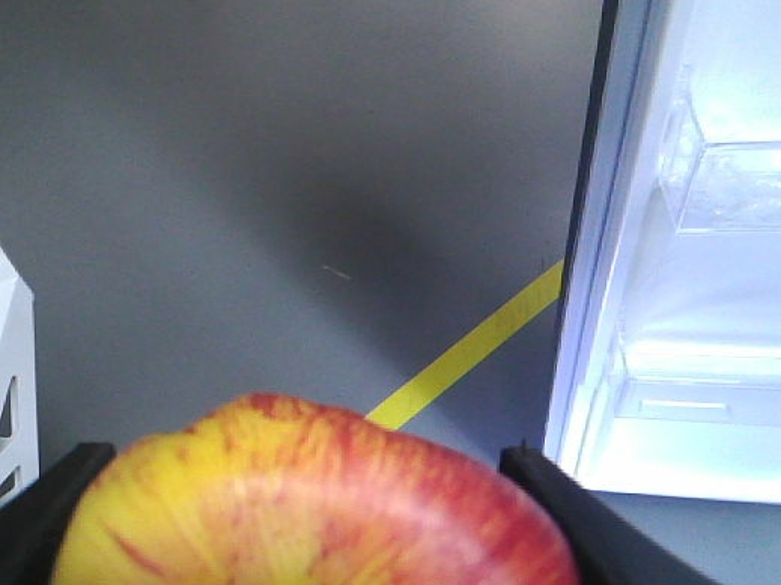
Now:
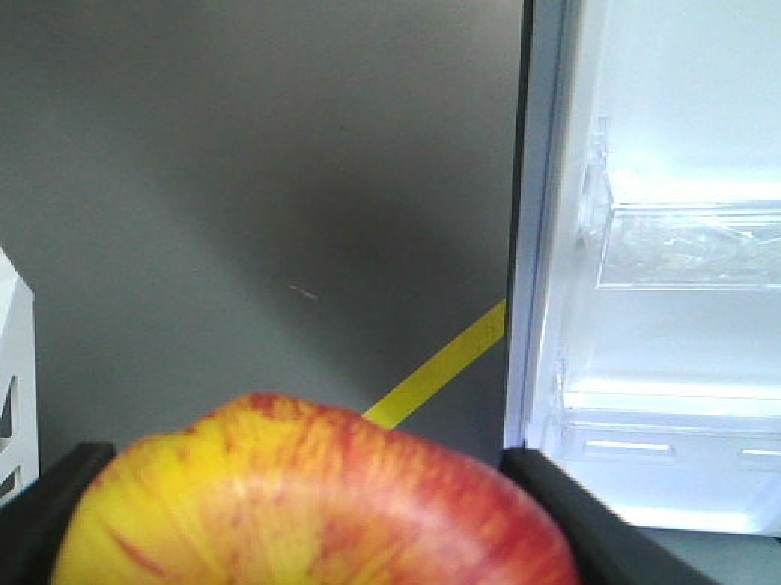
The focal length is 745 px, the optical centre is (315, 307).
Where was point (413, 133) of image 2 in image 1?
[442, 114]
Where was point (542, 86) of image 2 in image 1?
[629, 31]
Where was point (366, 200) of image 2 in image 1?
[397, 181]
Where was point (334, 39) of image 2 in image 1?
[360, 24]
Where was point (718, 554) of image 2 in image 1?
[759, 523]
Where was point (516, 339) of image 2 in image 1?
[577, 298]
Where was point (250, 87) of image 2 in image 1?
[277, 72]
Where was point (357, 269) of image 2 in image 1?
[390, 249]
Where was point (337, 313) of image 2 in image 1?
[371, 291]
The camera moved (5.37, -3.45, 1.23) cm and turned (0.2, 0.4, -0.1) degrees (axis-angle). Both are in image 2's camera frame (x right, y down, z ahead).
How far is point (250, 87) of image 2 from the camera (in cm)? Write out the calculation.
Same point in image 1: (277, 72)
Lens distortion: small
With the camera's turn undone = (277, 72) rotated by (-0.2, -0.4, 0.1) degrees = (272, 75)
Shift in x = 272 - 250 = 22 px
Pixels from centre = 272 - 315 = -43 px
Depth = (focal length · move right - pixels from centre · move ahead) / shift = (745 · 5.37 - (-43) · 1.23) / 22 = (4000.65 - (-52.89)) / 22 = 4053.54 / 22 = 184.3 cm
